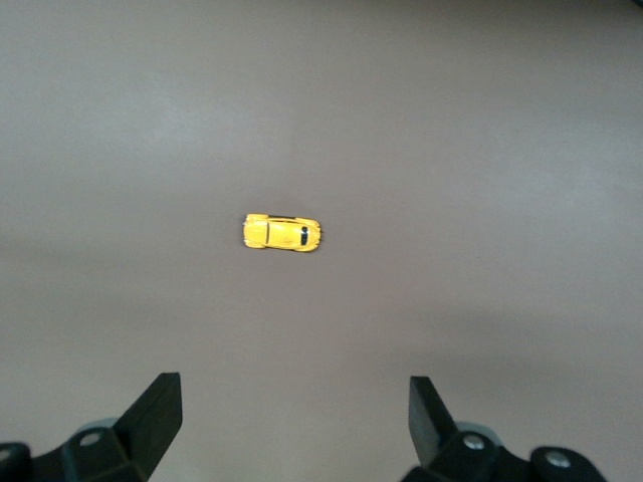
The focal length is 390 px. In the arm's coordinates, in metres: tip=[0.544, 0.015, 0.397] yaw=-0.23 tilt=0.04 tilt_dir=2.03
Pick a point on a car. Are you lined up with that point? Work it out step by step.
Car: pixel (282, 232)
Going straight down, the gripper lands at: (320, 260)
Error right in the image: about -0.050 m
Error up in the image: about 0.043 m
Image right, in the arm's axes = (cos(yaw), sin(yaw)) = (cos(-0.23), sin(-0.23)) = (0.974, -0.228)
Image up, in the arm's axes = (-sin(yaw), cos(yaw)) = (0.228, 0.974)
Move = error right * image right + error up * image up = -0.050 * (0.974, -0.228) + 0.043 * (0.228, 0.974) = (-0.039, 0.053) m
Target = tip + move = (0.544, 0.015) + (-0.039, 0.053) = (0.505, 0.068) m
Distance to move = sqrt((-0.039)^2 + 0.053^2) = 0.066 m
Lined up (within 0.02 m)? 0.066 >= 0.02, so no
